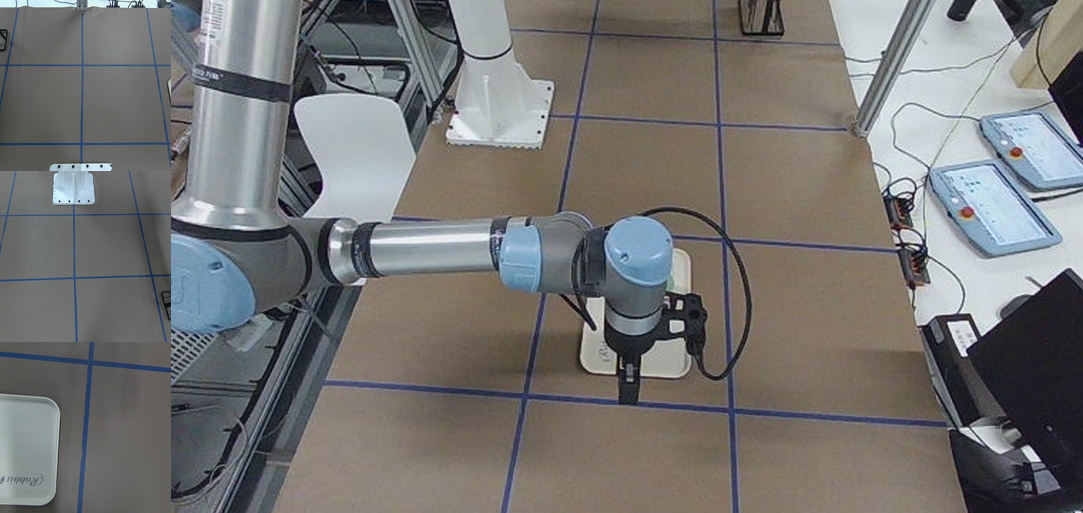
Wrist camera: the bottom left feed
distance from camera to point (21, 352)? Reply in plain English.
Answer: It's 337 millimeters away.
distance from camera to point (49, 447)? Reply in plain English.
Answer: Estimated at 350 millimeters.
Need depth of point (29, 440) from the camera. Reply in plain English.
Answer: It's roughly 348 millimeters from the lens.
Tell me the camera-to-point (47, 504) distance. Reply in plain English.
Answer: 361 millimeters from the camera.
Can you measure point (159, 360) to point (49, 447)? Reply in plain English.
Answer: That's roughly 297 millimeters.
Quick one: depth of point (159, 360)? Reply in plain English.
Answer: 342 millimeters.
